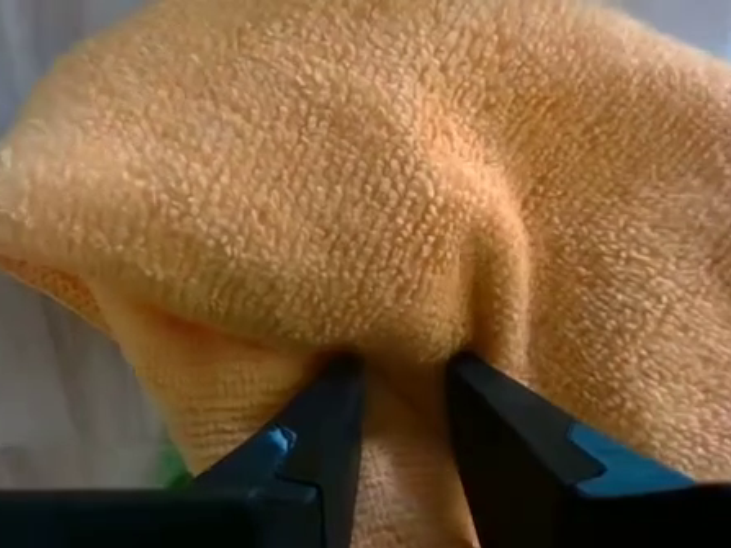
Q: Operator question: is the orange towel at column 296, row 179 to the gripper's left in this view?
A: yes
Q: In the camera's picture, would you move the gripper up or down to point at the orange towel? Reply in plain English.
A: In the wrist camera image, pointing straight at the orange towel requires the gripper to move up.
